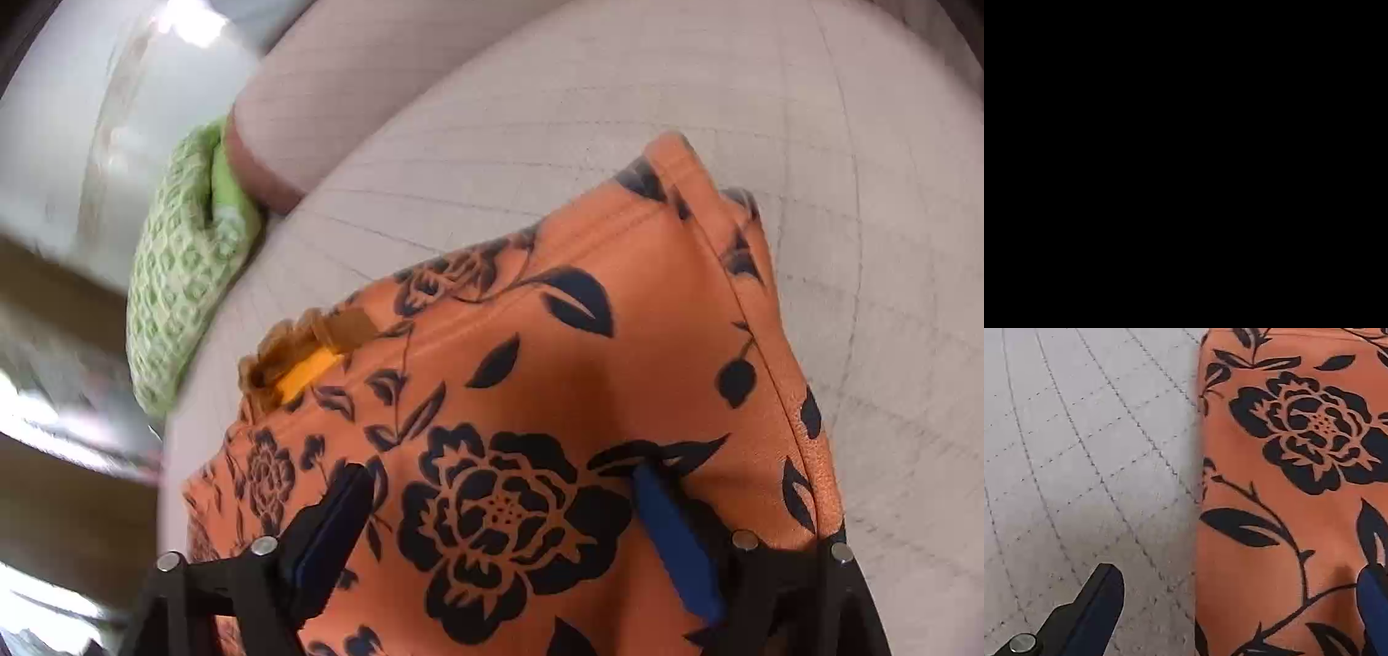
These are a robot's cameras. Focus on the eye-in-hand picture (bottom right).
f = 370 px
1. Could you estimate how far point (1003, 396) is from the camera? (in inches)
10.2 inches
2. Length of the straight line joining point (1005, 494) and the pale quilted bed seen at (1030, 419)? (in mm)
59 millimeters
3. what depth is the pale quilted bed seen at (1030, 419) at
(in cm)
23.6 centimeters
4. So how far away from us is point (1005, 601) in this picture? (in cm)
16.8 centimeters
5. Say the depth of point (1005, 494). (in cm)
20.5 centimeters
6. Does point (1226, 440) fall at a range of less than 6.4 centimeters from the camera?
no
